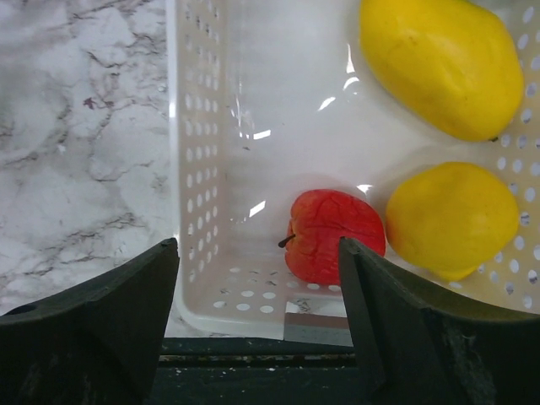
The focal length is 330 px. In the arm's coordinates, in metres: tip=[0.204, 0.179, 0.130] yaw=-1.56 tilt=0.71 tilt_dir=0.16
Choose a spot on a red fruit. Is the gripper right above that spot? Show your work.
Red fruit: at (325, 215)
Going straight down, the gripper lands at: (284, 205)
Gap right in the image ≈ 0.031 m
Gap up in the image ≈ 0.003 m
Image right, in the arm's axes = (cos(yaw), sin(yaw)) = (cos(-1.56), sin(-1.56)) = (0.011, -1.000)
Image up, in the arm's axes = (-sin(yaw), cos(yaw)) = (1.000, 0.011)
Move = gap right × image right + gap up × image up = 0.031 × (0.011, -1.000) + 0.003 × (1.000, 0.011) = (0.003, -0.031) m
New position = tip + move = (0.204, 0.179) + (0.003, -0.031) = (0.207, 0.148) m
Distance to move = √(0.003² + (-0.031)²) = 0.031 m
Lined up (within 0.02 m)? 0.031 ≥ 0.02, so no
